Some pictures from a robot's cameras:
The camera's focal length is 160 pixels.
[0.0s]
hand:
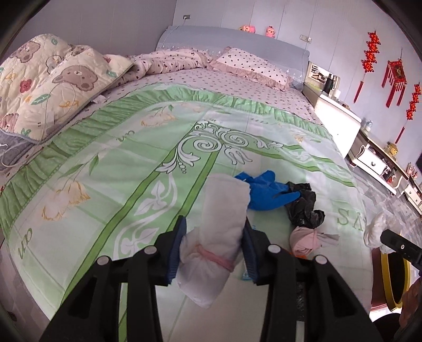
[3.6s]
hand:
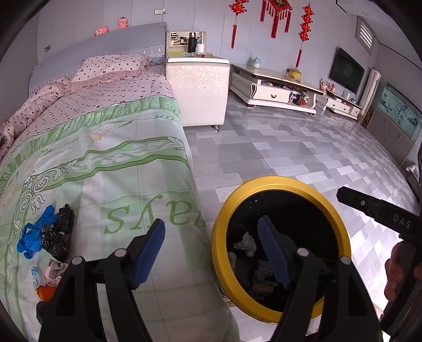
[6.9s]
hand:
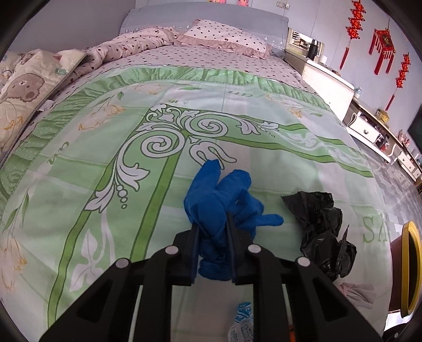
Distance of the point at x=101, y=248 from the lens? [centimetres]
Estimated at 13.0 cm.
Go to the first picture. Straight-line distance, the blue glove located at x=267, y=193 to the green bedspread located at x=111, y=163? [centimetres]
It's about 30.6 cm.
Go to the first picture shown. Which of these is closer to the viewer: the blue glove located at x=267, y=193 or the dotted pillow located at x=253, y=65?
That would be the blue glove.
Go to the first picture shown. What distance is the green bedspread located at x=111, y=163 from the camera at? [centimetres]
28.9 cm, roughly.
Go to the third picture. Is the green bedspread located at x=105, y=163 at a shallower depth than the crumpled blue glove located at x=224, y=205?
Nope.
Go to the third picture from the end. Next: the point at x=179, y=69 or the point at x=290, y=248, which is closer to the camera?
The point at x=290, y=248 is in front.
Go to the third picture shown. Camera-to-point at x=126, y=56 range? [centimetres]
Its depth is about 73.8 cm.
